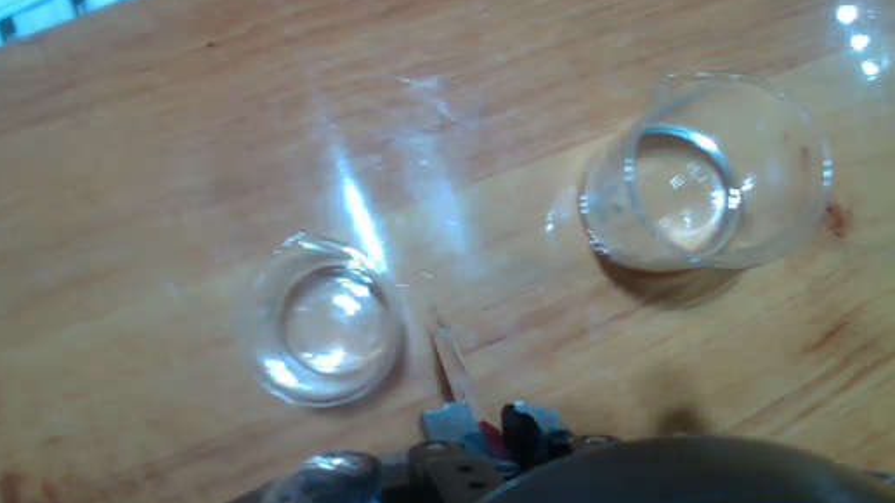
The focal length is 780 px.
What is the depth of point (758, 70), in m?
0.42
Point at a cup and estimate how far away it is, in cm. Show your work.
Pixel: (705, 195)
Edges: (585, 171), (831, 171)
Size in pixels = 831 - 585 = 246 px
True size ~ 13.0 cm
Depth = focal length * true size / size in pixels = 780 * 13.0 / 246 = 41.2 cm
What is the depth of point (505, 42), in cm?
43.0
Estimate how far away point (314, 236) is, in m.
0.43
